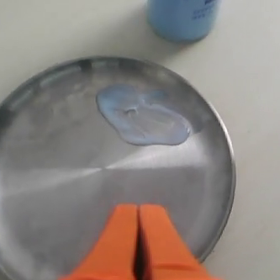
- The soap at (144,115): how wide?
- 9 cm
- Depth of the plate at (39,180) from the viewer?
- 42 cm
